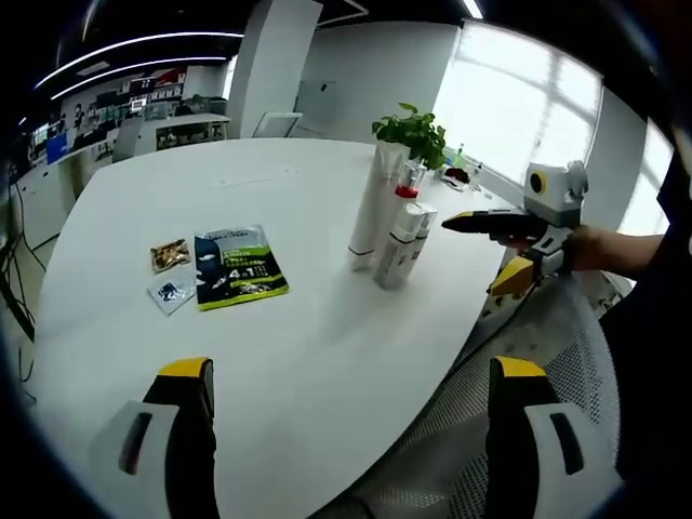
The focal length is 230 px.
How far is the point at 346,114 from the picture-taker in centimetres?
274.8

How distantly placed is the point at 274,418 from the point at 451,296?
31.7cm

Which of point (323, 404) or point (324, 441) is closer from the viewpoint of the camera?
point (324, 441)

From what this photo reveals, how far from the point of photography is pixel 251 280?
0.276 meters

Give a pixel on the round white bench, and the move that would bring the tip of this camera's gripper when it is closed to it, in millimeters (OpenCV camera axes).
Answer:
(324, 324), offset (-28, 26, 132)

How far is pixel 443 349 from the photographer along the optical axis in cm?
26.1

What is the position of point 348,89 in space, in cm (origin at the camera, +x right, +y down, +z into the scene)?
(-3.3, -238.5, 256.8)

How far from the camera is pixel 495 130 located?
1.760 m

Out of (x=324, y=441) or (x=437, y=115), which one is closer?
(x=324, y=441)

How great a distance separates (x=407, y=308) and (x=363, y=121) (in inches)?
118.32

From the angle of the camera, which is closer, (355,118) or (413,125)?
(413,125)

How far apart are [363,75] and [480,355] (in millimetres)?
3356

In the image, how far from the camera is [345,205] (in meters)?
0.530

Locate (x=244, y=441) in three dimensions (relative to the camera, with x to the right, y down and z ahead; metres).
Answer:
(-0.089, 0.153, 0.129)

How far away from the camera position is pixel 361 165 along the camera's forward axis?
3.014 ft

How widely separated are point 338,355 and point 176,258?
264mm

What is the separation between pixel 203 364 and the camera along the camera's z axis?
85 mm

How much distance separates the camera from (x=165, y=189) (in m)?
0.408
